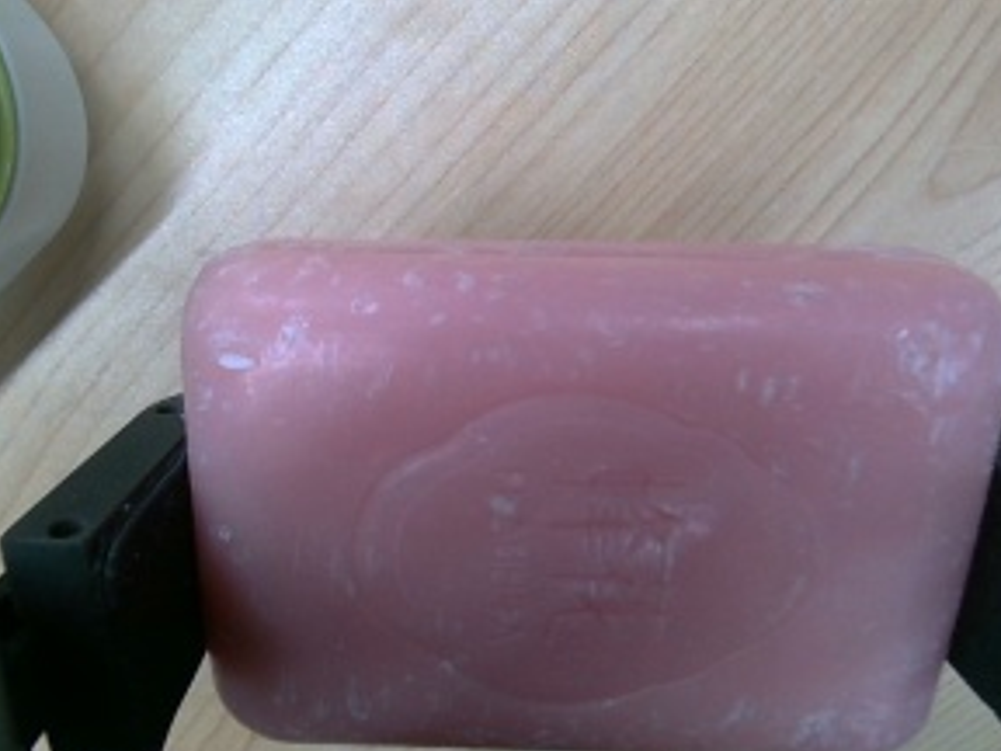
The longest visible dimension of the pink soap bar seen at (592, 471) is 3 inches.
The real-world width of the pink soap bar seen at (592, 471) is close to 2 inches.
